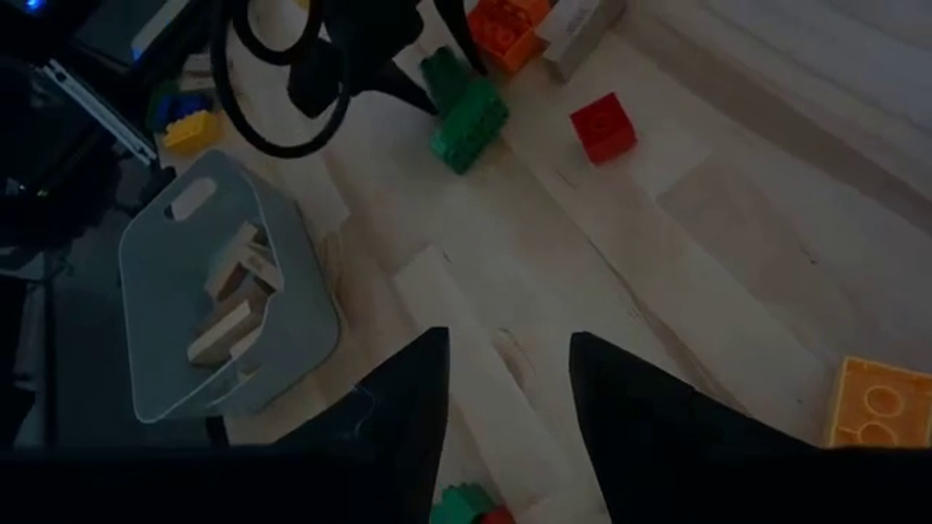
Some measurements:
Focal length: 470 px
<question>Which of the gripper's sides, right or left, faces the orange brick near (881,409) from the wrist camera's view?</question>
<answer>Right</answer>
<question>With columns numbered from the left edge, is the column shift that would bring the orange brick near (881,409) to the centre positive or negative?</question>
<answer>Negative</answer>
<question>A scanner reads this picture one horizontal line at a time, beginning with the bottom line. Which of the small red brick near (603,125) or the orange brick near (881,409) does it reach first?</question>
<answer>The orange brick</answer>
